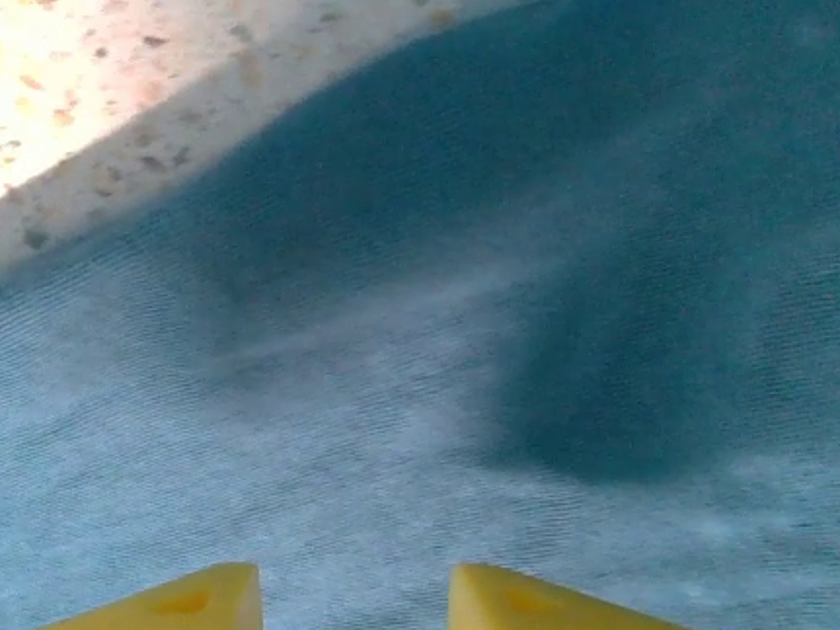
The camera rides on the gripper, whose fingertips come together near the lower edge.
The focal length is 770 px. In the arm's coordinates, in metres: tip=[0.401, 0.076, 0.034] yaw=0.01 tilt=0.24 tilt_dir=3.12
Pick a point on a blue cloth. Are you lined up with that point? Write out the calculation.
Blue cloth: pixel (579, 299)
Going straight down, the gripper lands at: (389, 486)
Gap right in the image ≈ 0.023 m
Gap up in the image ≈ 0.033 m
Image right, in the arm's axes = (cos(yaw), sin(yaw)) = (cos(0.01), sin(0.01)) = (1.000, 0.010)
Image up, in the arm's axes = (-sin(yaw), cos(yaw)) = (-0.010, 1.000)
Move = gap right × image right + gap up × image up = 0.023 × (1.000, 0.010) + 0.033 × (-0.010, 1.000) = (0.023, 0.033) m
New position = tip + move = (0.401, 0.076) + (0.023, 0.033) = (0.424, 0.109) m
Distance to move = √(0.023² + 0.033²) = 0.040 m
Lined up (within 0.02 m)? 0.040 ≥ 0.02, so no
